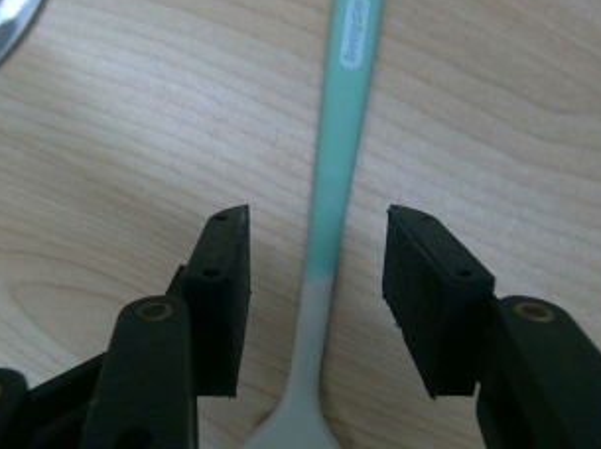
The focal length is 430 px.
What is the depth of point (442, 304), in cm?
7.1
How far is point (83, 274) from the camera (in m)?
0.136
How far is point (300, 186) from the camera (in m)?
0.137
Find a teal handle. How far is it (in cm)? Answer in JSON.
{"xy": [357, 6], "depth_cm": 13.7}
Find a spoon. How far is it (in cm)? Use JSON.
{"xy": [294, 428], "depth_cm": 12.9}
